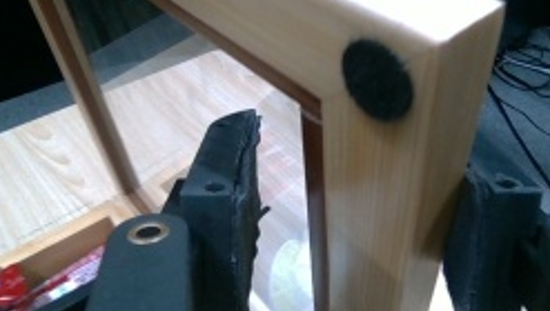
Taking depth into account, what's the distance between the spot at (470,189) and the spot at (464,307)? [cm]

roughly 2.0 centimeters

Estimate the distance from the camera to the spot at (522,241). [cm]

roughly 7.3 centimeters

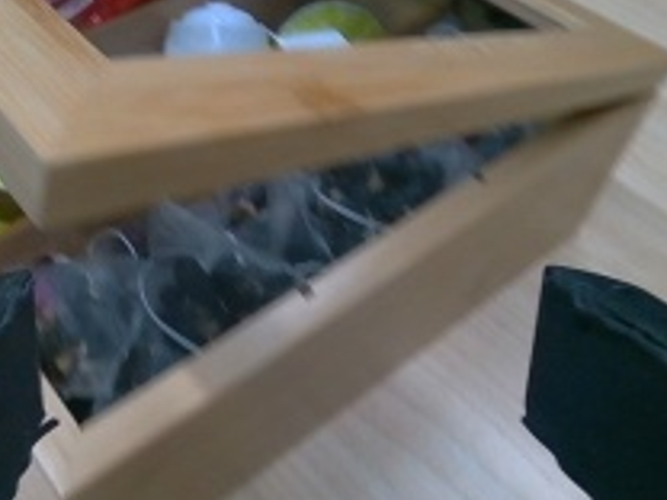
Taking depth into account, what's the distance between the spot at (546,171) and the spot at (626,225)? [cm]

roughly 10.7 centimeters

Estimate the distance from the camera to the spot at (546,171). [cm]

roughly 22.8 centimeters

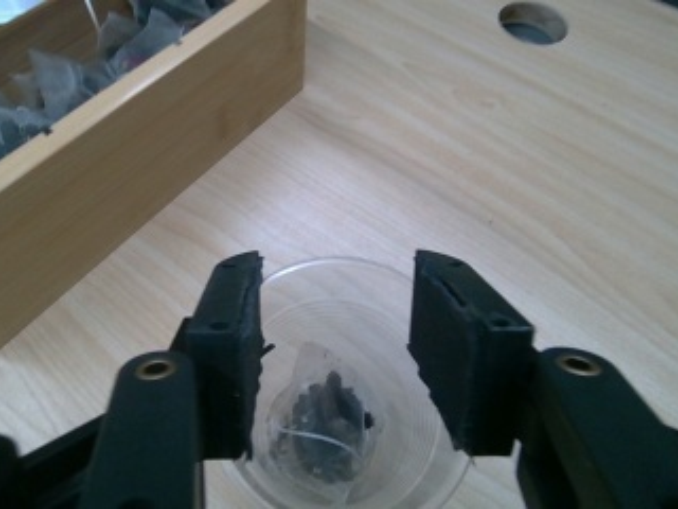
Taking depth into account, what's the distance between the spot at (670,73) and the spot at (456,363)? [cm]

roughly 35.7 centimeters

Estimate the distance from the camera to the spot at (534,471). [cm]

roughly 7.1 centimeters

